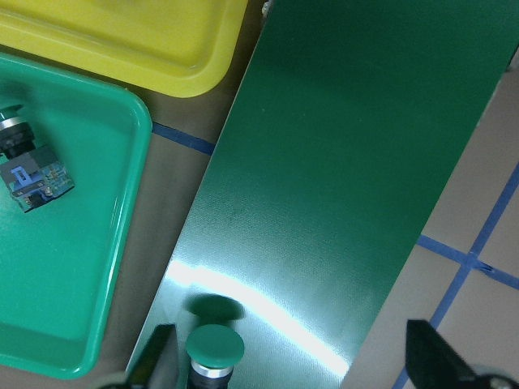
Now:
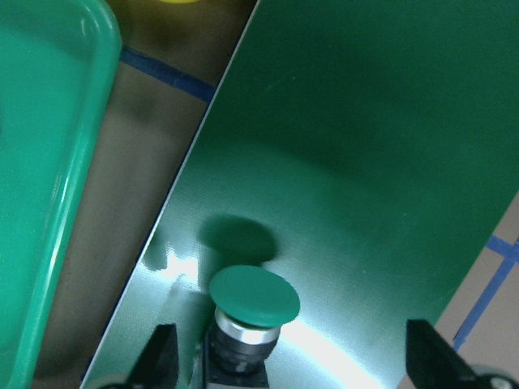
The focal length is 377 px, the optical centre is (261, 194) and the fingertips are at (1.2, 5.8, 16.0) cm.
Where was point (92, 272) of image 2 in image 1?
[137, 282]
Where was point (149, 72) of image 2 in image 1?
[172, 139]
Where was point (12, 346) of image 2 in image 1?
[84, 334]
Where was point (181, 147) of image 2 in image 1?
[195, 188]
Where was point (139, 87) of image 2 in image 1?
[166, 149]
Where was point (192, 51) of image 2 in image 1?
[201, 122]
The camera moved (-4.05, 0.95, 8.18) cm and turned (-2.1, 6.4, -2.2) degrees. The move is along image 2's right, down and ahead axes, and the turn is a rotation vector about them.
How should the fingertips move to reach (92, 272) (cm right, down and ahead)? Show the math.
In image 1: (137, 282)
Lens distortion: small
Corrected for the turn = (137, 282) rotated by (2.1, -6.4, 2.2) degrees = (86, 265)
Parallax in y = 265 - 272 = -7 px, too small to triangulate
Depth by eye: about 24.0 cm
Right of the camera = (x - centre x) * depth / focal length = (92 - 261) * 24.0 / 377 = -10.8 cm
Down from the camera = (y - centre y) * depth / focal length = (272 - 194) * 24.0 / 377 = 5.0 cm
Offset = (right, down, depth) - fingertips = (-10.8, 5.0, 24.0) - (1.2, 5.8, 16.0) = (-12.0, -0.8, 8.0) cm
Would closing now pinch that exact spot? no
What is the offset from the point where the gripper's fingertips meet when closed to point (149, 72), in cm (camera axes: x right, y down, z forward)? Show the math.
In image 1: (172, 139)
Lens distortion: small
Corrected for the turn = (172, 139) rotated by (2.1, -6.4, 2.2) degrees = (128, 118)
Parallax in y = 118 - 72 = 46 px
Pixels from centre = 118 - 194 = -76 px
Depth = (focal length * move down - pixels from centre * move ahead) / parallax = (377 * 0.95 - (-76) * 8.18) / 46 = (358.15 - (-621.68)) / 46 = 979.83 / 46 = 21.3 cm
Right of the camera = (x - centre x) * depth / focal length = (149 - 261) * 21.3 / 377 = -6.3 cm
Down from the camera = (y - centre y) * depth / focal length = (72 - 194) * 21.3 / 377 = -6.9 cm
Offset = (right, down, depth) - fingertips = (-6.3, -6.9, 21.3) - (1.2, 5.8, 16.0) = (-7.5, -12.7, 5.3) cm
Would closing now pinch that exact spot? no
